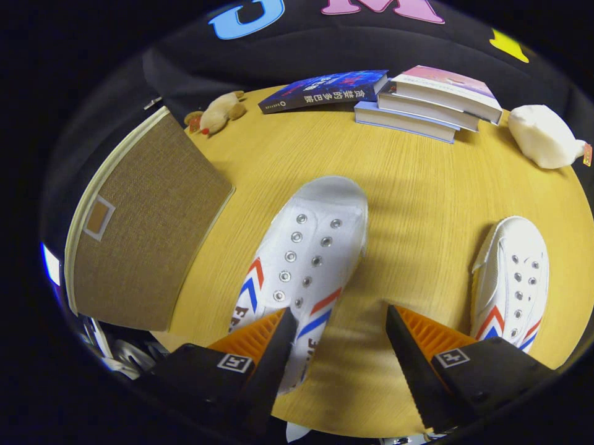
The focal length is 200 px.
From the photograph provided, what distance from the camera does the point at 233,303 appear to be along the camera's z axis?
0.666 feet

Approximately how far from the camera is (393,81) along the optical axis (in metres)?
0.252

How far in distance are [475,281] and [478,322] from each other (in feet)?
0.155

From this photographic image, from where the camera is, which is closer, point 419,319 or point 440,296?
point 419,319

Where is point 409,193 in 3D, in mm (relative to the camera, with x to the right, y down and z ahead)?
(125, -40, 202)

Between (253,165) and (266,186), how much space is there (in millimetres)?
66

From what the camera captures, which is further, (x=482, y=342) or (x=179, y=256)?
(x=179, y=256)

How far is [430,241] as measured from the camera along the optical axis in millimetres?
166

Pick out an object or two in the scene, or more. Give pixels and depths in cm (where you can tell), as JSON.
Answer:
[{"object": "larger-looking shoe", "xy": [304, 253]}, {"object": "white plush toy", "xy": [542, 144]}, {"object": "brown fabric storage box", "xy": [143, 228]}, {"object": "dark blue book", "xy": [326, 91], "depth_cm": 28.9}, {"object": "small tan plush toy", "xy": [218, 112], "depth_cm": 42.8}, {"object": "wooden table", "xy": [422, 204], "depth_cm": 19.0}]

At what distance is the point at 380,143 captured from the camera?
0.850ft

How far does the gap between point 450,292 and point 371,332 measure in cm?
8.5

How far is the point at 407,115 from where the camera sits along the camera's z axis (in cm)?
22.8

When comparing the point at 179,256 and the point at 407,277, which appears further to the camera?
the point at 179,256

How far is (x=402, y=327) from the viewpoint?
0.305 feet

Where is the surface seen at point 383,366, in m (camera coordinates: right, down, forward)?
(0.066, 0.145, 0.121)

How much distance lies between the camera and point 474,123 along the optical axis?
0.168m

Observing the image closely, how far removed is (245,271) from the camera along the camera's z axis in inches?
8.58

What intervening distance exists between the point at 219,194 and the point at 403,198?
0.767 ft
